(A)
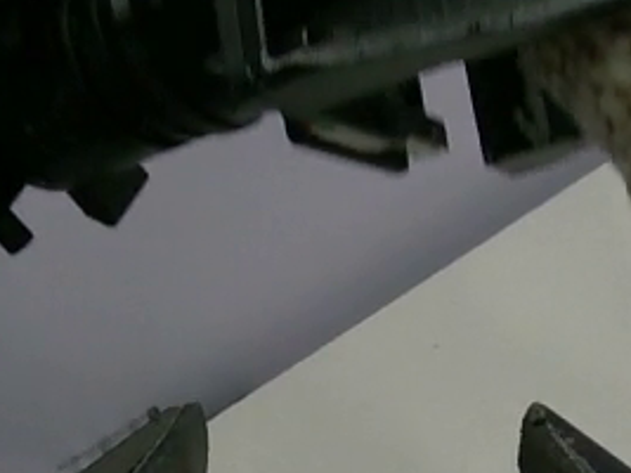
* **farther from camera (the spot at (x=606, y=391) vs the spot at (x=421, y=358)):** spot at (x=421, y=358)
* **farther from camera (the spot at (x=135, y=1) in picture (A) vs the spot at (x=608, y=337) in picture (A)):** spot at (x=608, y=337) in picture (A)
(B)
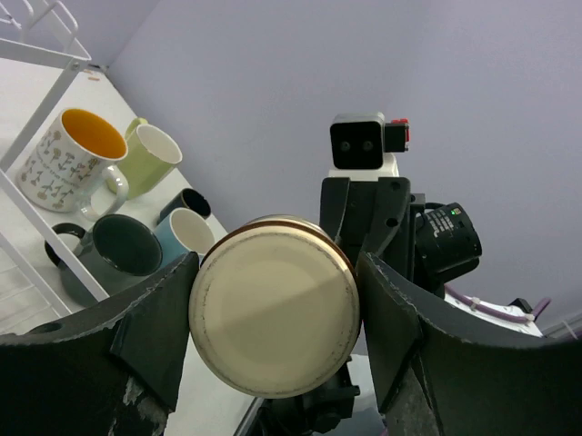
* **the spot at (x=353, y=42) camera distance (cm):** 68.0
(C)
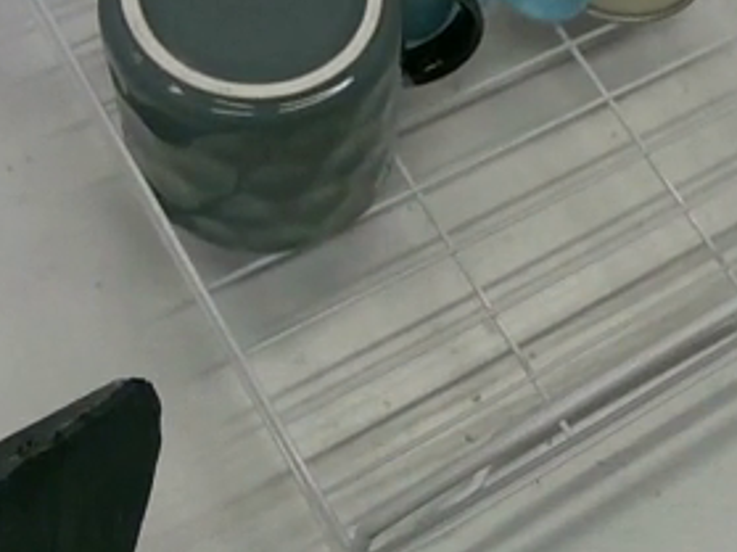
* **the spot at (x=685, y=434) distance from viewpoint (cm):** 38.4
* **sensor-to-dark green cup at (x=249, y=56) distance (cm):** 28.0
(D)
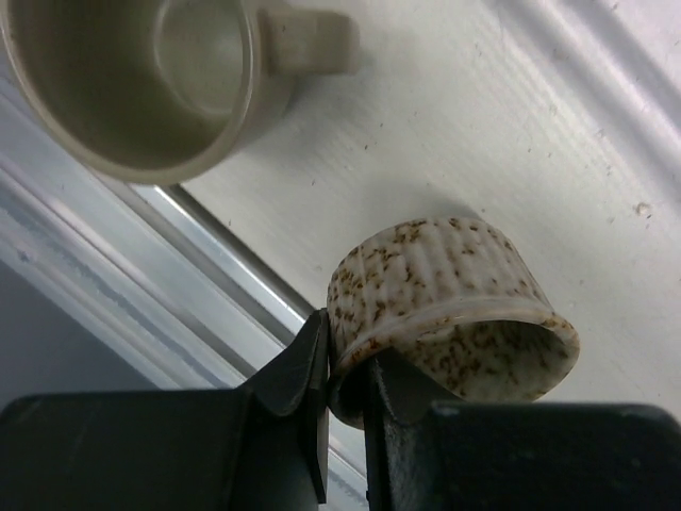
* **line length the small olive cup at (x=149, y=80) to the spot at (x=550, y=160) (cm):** 13.3
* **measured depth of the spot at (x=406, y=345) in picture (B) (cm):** 9.3
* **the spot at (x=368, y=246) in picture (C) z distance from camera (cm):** 40.7
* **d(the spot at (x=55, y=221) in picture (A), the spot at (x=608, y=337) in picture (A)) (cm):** 42.2
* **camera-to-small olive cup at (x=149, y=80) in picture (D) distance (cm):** 13.6
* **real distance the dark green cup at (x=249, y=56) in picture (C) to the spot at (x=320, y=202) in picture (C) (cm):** 6.1
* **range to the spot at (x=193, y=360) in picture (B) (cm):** 50.0
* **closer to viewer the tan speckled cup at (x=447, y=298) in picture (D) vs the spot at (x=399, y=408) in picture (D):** spot at (x=399, y=408) in picture (D)
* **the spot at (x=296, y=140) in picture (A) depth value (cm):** 21.4
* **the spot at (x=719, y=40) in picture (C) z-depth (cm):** 44.7
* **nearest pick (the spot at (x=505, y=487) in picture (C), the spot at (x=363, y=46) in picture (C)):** spot at (x=363, y=46) in picture (C)
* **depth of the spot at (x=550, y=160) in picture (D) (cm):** 13.4
